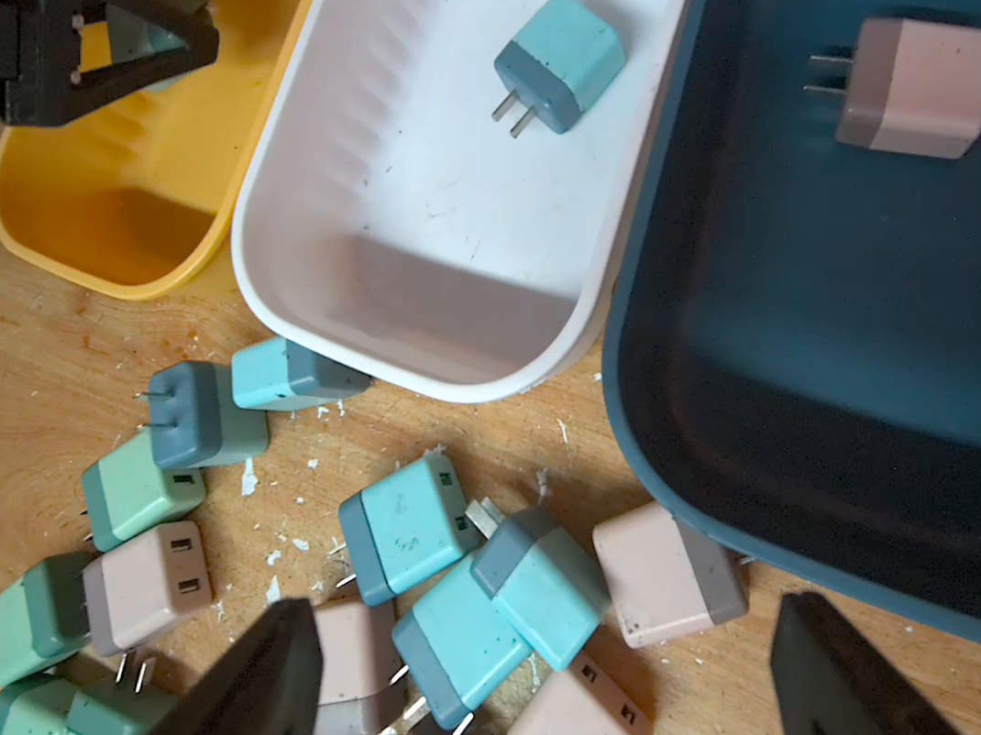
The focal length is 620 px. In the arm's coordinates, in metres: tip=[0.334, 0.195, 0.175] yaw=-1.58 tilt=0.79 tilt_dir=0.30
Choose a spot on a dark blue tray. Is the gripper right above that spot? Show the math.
Dark blue tray: at (945, 373)
Spot straight below the gripper: (659, 538)
Offset right in the image ~ 0.104 m
Offset up in the image ~ 0.054 m
Image right, in the arm's axes = (cos(yaw), sin(yaw)) = (cos(-1.58), sin(-1.58)) = (-0.009, -1.000)
Image up, in the arm's axes = (-sin(yaw), cos(yaw)) = (1.000, -0.009)
Move = offset right * image right + offset up * image up = 0.104 * (-0.009, -1.000) + 0.054 * (1.000, -0.009) = (0.053, -0.104) m
Target = tip + move = (0.334, 0.195) + (0.053, -0.104) = (0.387, 0.091) m
Length of the move = sqrt(0.053**2 + (-0.104)**2) = 0.117 m
Lined up (within 0.02 m)? 0.117 >= 0.02, so no
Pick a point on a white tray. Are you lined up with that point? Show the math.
White tray: at (426, 235)
Spot straight below the gripper: (659, 538)
Offset right in the image ~ -0.111 m
Offset up in the image ~ 0.123 m
Image right, in the arm's axes = (cos(yaw), sin(yaw)) = (cos(-1.58), sin(-1.58)) = (-0.009, -1.000)
Image up, in the arm's axes = (-sin(yaw), cos(yaw)) = (1.000, -0.009)
Move = offset right * image right + offset up * image up = -0.111 * (-0.009, -1.000) + 0.123 * (1.000, -0.009) = (0.124, 0.110) m
Target = tip + move = (0.334, 0.195) + (0.124, 0.110) = (0.458, 0.305) m
Length of the move = sqrt(0.124**2 + 0.110**2) = 0.166 m
Lined up (within 0.02 m)? 0.166 >= 0.02, so no
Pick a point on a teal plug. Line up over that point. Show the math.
Teal plug: at (560, 60)
Spot straight below the gripper: (659, 538)
Offset right in the image ~ -0.035 m
Offset up in the image ~ 0.183 m
Image right, in the arm's axes = (cos(yaw), sin(yaw)) = (cos(-1.58), sin(-1.58)) = (-0.009, -1.000)
Image up, in the arm's axes = (-sin(yaw), cos(yaw)) = (1.000, -0.009)
Move = offset right * image right + offset up * image up = -0.035 * (-0.009, -1.000) + 0.183 * (1.000, -0.009) = (0.183, 0.033) m
Target = tip + move = (0.334, 0.195) + (0.183, 0.033) = (0.517, 0.228) m
Length of the move = sqrt(0.183**2 + 0.033**2) = 0.186 m
Lined up already (within 0.02 m)? 0.186 >= 0.02, so no
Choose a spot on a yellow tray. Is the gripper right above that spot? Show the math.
Yellow tray: at (115, 193)
Spot straight below the gripper: (659, 538)
Offset right in the image ~ -0.313 m
Offset up in the image ~ 0.163 m
Image right, in the arm's axes = (cos(yaw), sin(yaw)) = (cos(-1.58), sin(-1.58)) = (-0.009, -1.000)
Image up, in the arm's axes = (-sin(yaw), cos(yaw)) = (1.000, -0.009)
Move = offset right * image right + offset up * image up = -0.313 * (-0.009, -1.000) + 0.163 * (1.000, -0.009) = (0.166, 0.312) m
Target = tip + move = (0.334, 0.195) + (0.166, 0.312) = (0.500, 0.507) m
Length of the move = sqrt(0.166**2 + 0.312**2) = 0.353 m
Lined up (within 0.02 m)? 0.353 >= 0.02, so no
